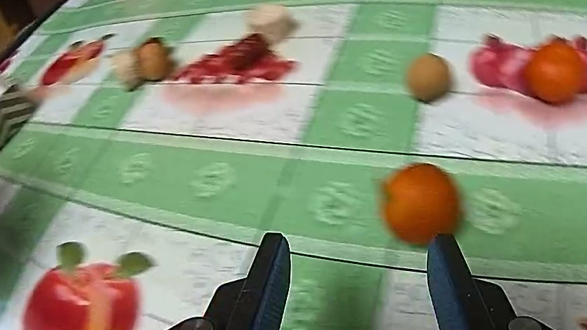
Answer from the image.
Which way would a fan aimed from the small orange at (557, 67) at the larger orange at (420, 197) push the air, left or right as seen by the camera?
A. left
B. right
A.

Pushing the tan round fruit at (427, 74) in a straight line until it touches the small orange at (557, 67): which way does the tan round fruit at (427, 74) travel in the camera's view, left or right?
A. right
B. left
A.

